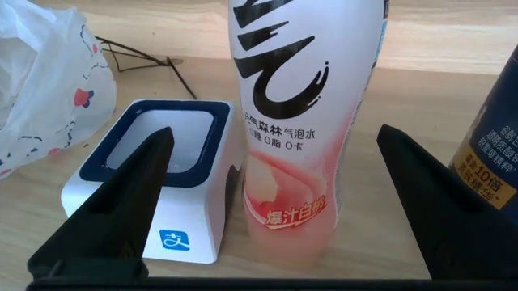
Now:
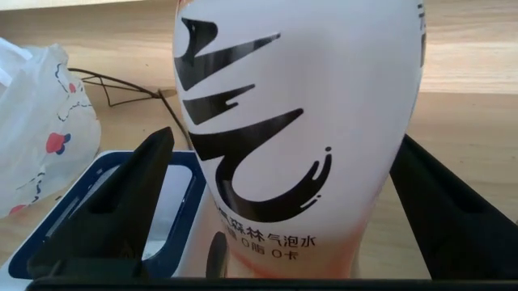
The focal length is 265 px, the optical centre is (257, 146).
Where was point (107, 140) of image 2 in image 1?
[122, 100]
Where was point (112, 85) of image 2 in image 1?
[121, 52]
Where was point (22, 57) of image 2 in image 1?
[46, 20]
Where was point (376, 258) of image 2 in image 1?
[357, 196]
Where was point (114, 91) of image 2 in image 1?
[123, 58]
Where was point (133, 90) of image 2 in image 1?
[141, 57]
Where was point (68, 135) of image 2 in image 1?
[91, 91]
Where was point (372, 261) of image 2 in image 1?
[354, 198]
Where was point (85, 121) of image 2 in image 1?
[105, 80]
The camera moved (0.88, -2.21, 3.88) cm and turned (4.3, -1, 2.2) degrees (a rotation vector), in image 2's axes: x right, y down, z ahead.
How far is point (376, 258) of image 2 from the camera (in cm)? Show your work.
Same point in image 1: (357, 196)
Lens distortion: small
With the camera's turn undone = (357, 196) rotated by (-4.3, 1, -2.2) degrees = (366, 213)
Disparity in y = 213 − 258 = -45 px
Pixels from centre = 213 − 146 = 67 px
Depth = (focal length × move down − pixels from centre × move ahead) ÷ disparity = (265 × (-2.21) − 67 × 3.88) ÷ (-45) = (-585.65 − 259.96) ÷ (-45) = -845.61 ÷ (-45) = 18.8 cm
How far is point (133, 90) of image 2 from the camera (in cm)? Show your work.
Same point in image 1: (141, 57)
Lens distortion: small
With the camera's turn undone = (141, 57) rotated by (-4.3, 1, -2.2) degrees = (146, 83)
Disparity in x = 146 − 133 = 13 px
Pixels from centre = 146 − 257 = -111 px
Depth = (focal length × move right − pixels from centre × move ahead) ÷ disparity = (265 × 0.88 − (-111) × 3.88) ÷ 13 = (233.2 − (-430.68)) ÷ 13 = 663.88 ÷ 13 = 51.1 cm
